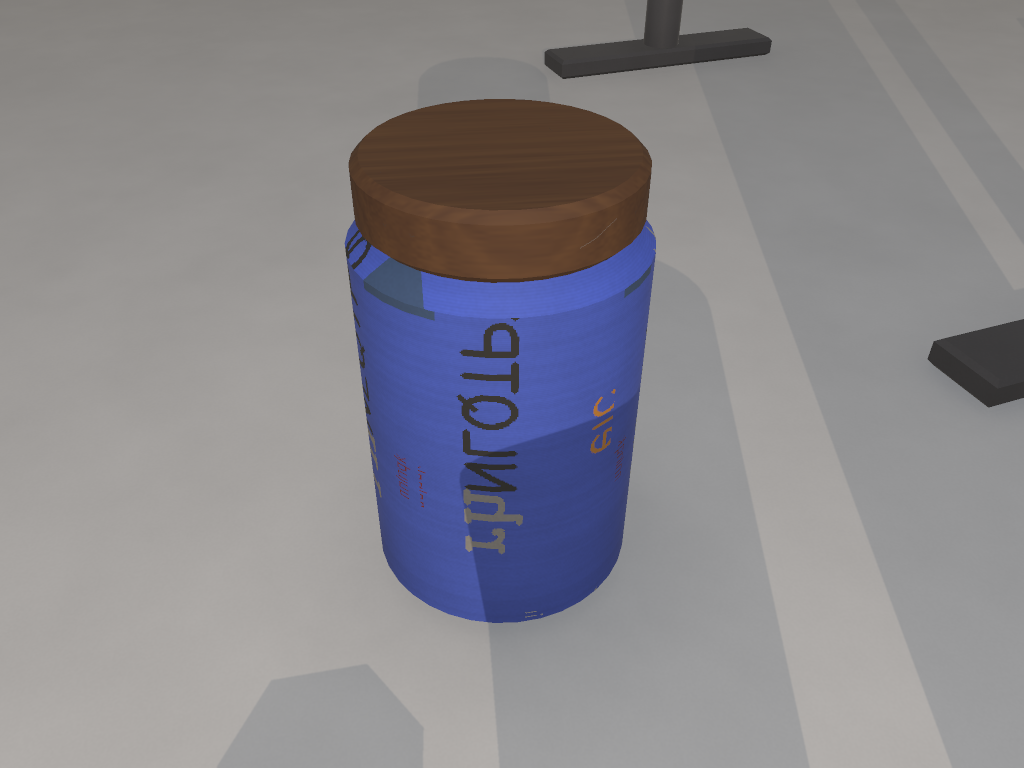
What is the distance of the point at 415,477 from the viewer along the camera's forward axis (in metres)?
0.20

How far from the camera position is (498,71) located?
58.8 cm

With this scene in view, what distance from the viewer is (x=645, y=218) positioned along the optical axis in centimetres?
18.1

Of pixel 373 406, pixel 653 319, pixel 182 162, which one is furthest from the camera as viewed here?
pixel 182 162

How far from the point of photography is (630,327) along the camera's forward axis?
183 mm

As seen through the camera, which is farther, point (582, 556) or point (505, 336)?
point (582, 556)

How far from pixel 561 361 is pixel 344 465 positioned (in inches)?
4.83

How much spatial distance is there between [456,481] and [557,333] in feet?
0.14

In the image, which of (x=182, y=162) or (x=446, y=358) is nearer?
(x=446, y=358)

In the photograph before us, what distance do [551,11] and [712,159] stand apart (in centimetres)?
31.1

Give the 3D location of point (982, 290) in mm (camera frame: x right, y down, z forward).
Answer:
(195, -39, 362)

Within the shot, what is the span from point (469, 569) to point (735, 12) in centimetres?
63.9

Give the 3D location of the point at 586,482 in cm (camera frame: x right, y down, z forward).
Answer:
(1.7, 2.2, 19.9)

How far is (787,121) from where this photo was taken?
516mm

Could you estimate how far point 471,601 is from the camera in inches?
8.51

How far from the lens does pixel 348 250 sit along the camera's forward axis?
0.18 m

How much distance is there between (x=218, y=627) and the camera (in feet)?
0.74

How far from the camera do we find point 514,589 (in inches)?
8.37

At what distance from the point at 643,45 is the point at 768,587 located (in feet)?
1.51

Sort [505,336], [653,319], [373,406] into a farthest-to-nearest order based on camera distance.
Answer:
[653,319] > [373,406] > [505,336]

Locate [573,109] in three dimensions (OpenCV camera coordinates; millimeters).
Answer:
(14, -62, 198)
